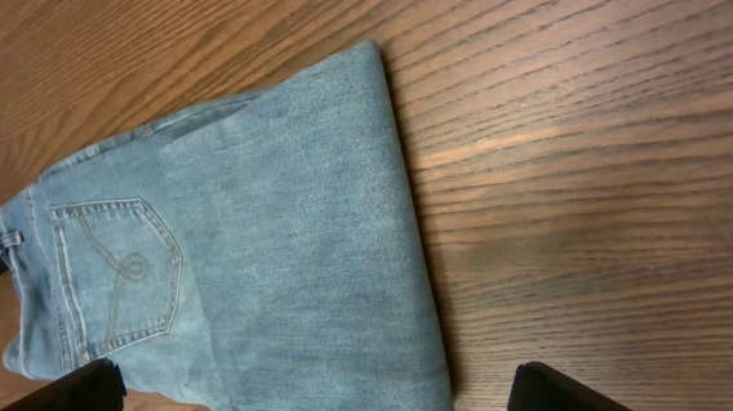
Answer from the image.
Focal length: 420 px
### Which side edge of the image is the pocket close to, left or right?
Left

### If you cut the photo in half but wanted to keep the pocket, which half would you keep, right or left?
Left

